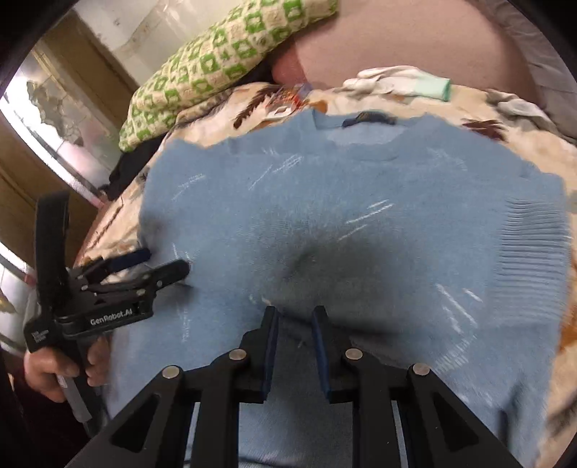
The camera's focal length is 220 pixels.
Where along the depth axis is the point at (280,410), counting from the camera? around 11.9 centimeters
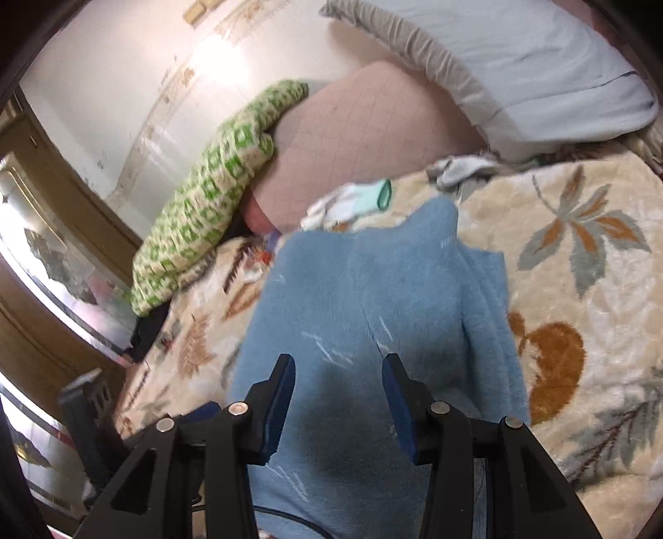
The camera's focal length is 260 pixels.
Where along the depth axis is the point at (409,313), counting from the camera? around 15.4 centimeters
